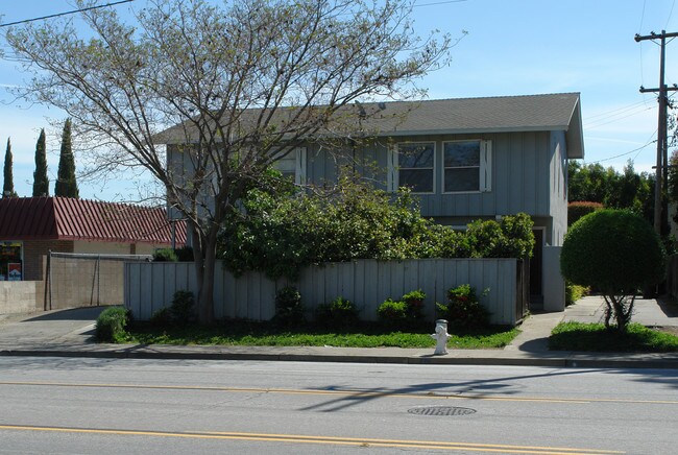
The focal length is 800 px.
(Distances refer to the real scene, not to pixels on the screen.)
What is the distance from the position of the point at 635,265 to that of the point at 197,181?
395 inches

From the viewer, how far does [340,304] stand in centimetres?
2000

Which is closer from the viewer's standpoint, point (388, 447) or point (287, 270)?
point (388, 447)

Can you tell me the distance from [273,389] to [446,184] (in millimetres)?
14268

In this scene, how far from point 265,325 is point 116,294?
33.2ft

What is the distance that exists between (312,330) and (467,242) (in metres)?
4.52

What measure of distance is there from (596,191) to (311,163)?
118ft

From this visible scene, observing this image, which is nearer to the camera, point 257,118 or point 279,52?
point 279,52

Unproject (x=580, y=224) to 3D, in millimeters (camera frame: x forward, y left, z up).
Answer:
(17109, -5181, 56)

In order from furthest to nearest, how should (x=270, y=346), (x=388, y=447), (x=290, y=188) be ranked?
(x=290, y=188) → (x=270, y=346) → (x=388, y=447)

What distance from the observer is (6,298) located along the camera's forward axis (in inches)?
940

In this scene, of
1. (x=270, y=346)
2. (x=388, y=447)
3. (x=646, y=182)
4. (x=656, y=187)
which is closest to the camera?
(x=388, y=447)

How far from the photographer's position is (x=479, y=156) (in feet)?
80.4

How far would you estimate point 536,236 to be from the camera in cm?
2514

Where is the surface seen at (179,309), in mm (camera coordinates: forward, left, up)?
(21125, 4214, -2169)

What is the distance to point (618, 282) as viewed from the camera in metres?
16.4

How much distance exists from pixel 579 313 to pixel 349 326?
663 centimetres

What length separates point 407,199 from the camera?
2200cm

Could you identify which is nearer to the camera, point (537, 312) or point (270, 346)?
point (270, 346)

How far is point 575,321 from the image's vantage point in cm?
1972

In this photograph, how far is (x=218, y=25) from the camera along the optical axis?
713 inches

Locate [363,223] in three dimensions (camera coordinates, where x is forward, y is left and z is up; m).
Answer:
(20.75, -0.64, 0.09)

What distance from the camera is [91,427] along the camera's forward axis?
873 centimetres
